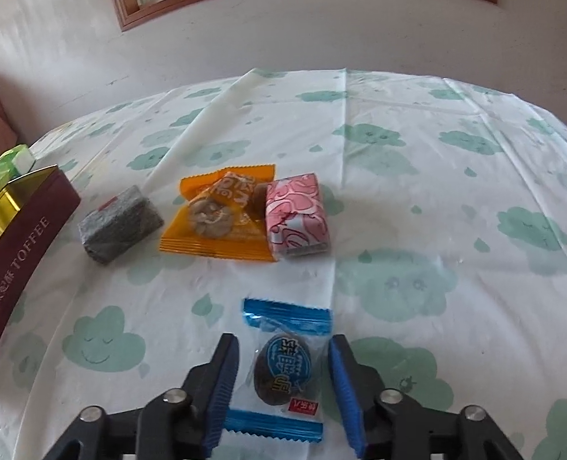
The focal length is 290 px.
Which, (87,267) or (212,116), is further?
(212,116)

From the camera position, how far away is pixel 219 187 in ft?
0.562

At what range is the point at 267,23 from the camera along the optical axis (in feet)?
2.934

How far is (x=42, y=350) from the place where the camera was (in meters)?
0.137

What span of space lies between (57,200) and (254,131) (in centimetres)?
21.8

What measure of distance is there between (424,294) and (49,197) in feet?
1.066

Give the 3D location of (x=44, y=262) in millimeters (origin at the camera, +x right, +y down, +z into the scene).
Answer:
(-224, 22, 202)

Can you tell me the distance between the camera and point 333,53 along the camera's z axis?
93.2cm

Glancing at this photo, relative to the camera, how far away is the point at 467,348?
0.111 metres

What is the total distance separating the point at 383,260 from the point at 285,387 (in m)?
0.090

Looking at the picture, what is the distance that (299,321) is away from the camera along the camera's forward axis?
12.1cm

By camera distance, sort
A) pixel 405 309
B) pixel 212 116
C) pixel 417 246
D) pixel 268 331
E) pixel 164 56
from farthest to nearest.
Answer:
1. pixel 164 56
2. pixel 212 116
3. pixel 417 246
4. pixel 405 309
5. pixel 268 331

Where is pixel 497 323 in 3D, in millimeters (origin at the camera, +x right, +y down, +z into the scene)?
(113, 45, 116)

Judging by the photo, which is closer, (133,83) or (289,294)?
(289,294)

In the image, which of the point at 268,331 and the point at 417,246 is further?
the point at 417,246

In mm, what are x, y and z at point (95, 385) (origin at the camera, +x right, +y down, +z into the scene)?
(-107, 84, 120)

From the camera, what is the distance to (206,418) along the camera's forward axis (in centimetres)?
6.4

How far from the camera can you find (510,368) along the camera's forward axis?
0.319 feet

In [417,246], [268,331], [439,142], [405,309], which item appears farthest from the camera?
[439,142]

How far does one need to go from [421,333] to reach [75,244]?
0.270 m

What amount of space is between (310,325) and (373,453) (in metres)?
0.068

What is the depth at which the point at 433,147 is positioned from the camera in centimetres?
23.4

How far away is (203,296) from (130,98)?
1.492m
